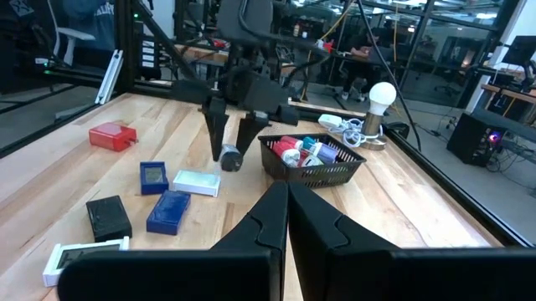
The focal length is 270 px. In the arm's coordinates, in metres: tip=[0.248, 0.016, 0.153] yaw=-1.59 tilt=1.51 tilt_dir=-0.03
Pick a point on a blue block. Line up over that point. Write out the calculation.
Blue block: pixel (164, 217)
Where the gripper would land: below the image
Error right in the image ≈ -0.107 m
Error up in the image ≈ 0.157 m
Image right, in the arm's axes = (cos(yaw), sin(yaw)) = (cos(-1.59), sin(-1.59)) = (-0.019, -1.000)
Image up, in the arm's axes = (-sin(yaw), cos(yaw)) = (1.000, -0.019)
Move = error right · image right + error up · image up = -0.107 · (-0.019, -1.000) + 0.157 · (1.000, -0.019) = (0.159, 0.104) m
Target = tip + move = (0.248, 0.016) + (0.159, 0.104) = (0.407, 0.120) m
Length of the move = √(0.159² + 0.104²) = 0.190 m
Lined up to begin with (within 0.02 m)? 0.190 ≥ 0.02, so no
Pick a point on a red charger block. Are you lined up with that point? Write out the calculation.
Red charger block: pixel (112, 136)
Where the gripper would land: below the image
Error right in the image ≈ -0.244 m
Error up in the image ≈ 0.317 m
Image right, in the arm's axes = (cos(yaw), sin(yaw)) = (cos(-1.59), sin(-1.59)) = (-0.019, -1.000)
Image up, in the arm's axes = (-sin(yaw), cos(yaw)) = (1.000, -0.019)
Move = error right · image right + error up · image up = -0.244 · (-0.019, -1.000) + 0.317 · (1.000, -0.019) = (0.322, 0.238) m
Target = tip + move = (0.248, 0.016) + (0.322, 0.238) = (0.570, 0.254) m
Length of the move = √(0.322² + 0.238²) = 0.400 m
Lined up (within 0.02 m)? 0.400 ≥ 0.02, so no
